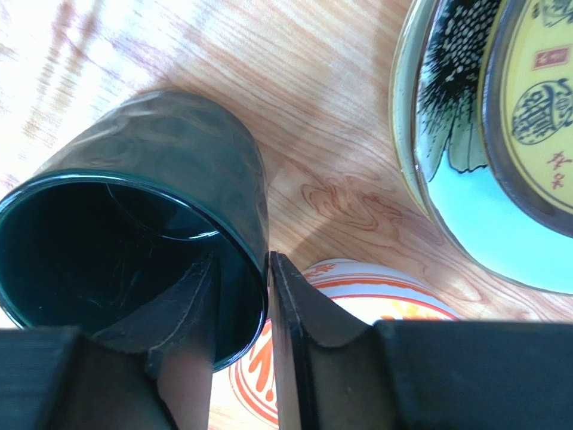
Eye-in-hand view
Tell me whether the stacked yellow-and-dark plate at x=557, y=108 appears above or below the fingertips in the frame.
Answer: Above.
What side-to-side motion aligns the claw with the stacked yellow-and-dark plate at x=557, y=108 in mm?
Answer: Right by 112 mm.
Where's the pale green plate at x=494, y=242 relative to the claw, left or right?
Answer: Right.
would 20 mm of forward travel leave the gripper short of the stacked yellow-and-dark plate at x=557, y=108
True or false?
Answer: True.
